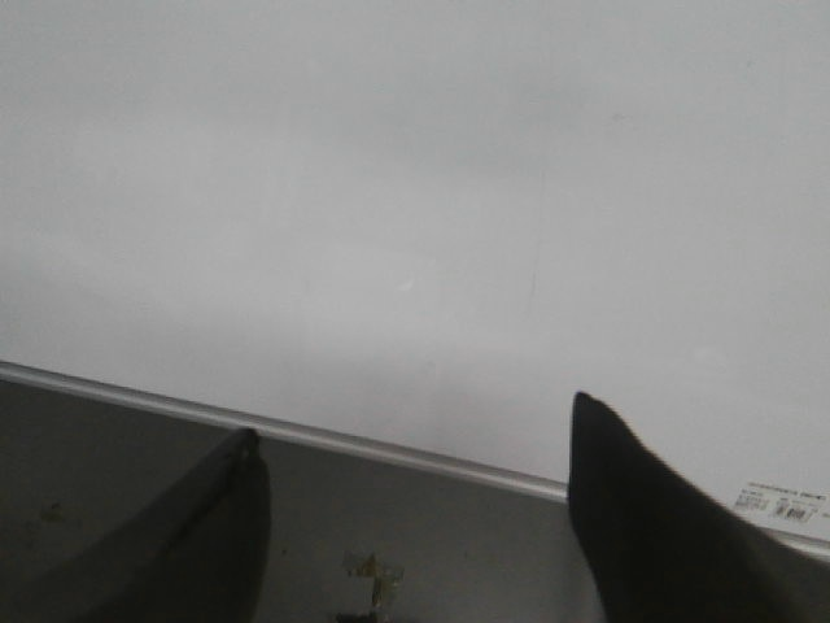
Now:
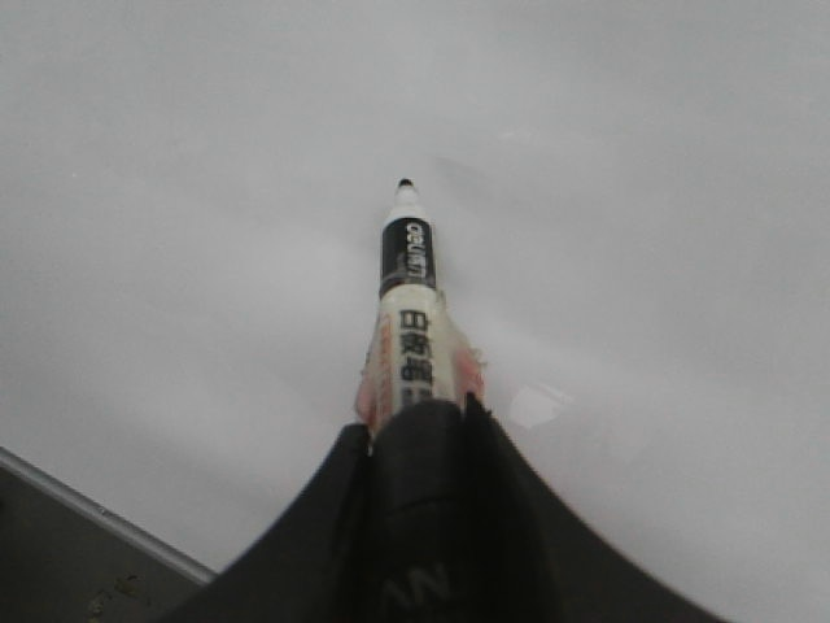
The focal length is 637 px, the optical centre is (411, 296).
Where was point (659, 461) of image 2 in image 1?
[401, 160]
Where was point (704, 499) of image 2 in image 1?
[436, 180]
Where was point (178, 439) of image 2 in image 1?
[41, 270]
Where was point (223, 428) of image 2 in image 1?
[77, 246]
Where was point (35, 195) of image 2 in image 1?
out of view
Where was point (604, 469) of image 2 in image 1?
[369, 179]
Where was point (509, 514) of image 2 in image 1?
on the gripper
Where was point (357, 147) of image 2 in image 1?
out of view
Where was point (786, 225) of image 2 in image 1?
out of view
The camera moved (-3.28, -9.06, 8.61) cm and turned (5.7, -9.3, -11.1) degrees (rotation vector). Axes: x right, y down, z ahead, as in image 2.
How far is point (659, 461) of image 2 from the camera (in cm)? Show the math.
In image 1: (401, 160)
Lens distortion: small
Corrected for the turn = (401, 160) rotated by (-5.7, 9.3, 11.1) degrees = (524, 234)
Disparity in y = 234 - 461 = -227 px
Pixels from centre = 234 - 296 = -62 px
Depth = (focal length × move down - pixels from centre × move ahead) / disparity = (637 × (-9.06) - (-62) × 8.61) / (-227) = (-5771.22 - (-533.82)) / (-227) = -5237.4 / (-227) = 23.1 cm
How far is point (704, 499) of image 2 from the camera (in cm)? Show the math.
In image 1: (436, 180)
Lens distortion: small
Corrected for the turn = (436, 180) rotated by (-5.7, 9.3, 11.1) degrees = (556, 260)
Disparity in y = 260 - 499 = -239 px
Pixels from centre = 260 - 296 = -36 px
Depth = (focal length × move down - pixels from centre × move ahead) / disparity = (637 × (-9.06) - (-36) × 8.61) / (-239) = (-5771.22 - (-309.96)) / (-239) = -5461.26 / (-239) = 22.9 cm
